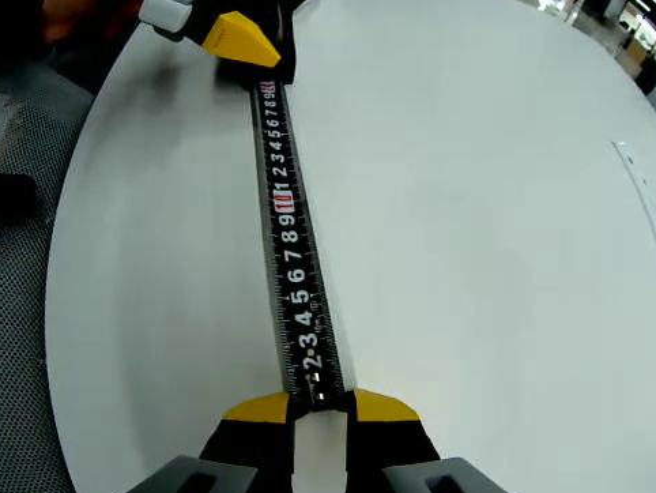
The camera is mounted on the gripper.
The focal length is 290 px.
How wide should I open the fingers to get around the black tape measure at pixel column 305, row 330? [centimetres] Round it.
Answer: Roughly 2 centimetres.
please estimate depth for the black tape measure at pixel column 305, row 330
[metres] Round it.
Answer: Roughly 0.11 metres.
